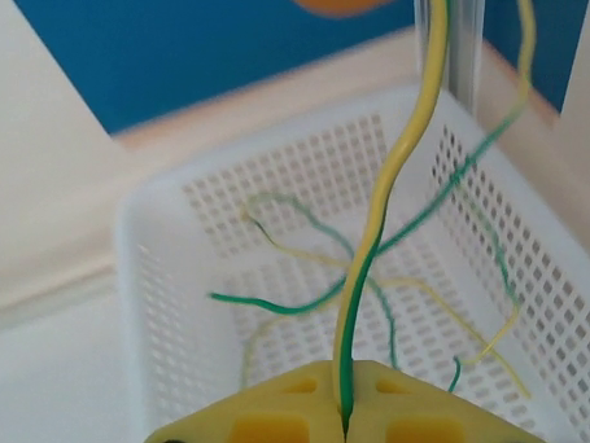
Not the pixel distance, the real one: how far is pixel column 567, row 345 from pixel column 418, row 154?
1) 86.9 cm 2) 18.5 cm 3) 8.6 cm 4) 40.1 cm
2
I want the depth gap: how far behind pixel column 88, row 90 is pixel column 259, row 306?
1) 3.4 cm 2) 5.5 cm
2
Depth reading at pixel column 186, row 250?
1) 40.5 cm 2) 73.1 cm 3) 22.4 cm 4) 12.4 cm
1
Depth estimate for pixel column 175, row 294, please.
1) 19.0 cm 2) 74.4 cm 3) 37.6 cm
3
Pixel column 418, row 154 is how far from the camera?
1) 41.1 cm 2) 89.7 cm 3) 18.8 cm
1
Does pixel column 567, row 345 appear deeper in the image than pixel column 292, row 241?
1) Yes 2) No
2
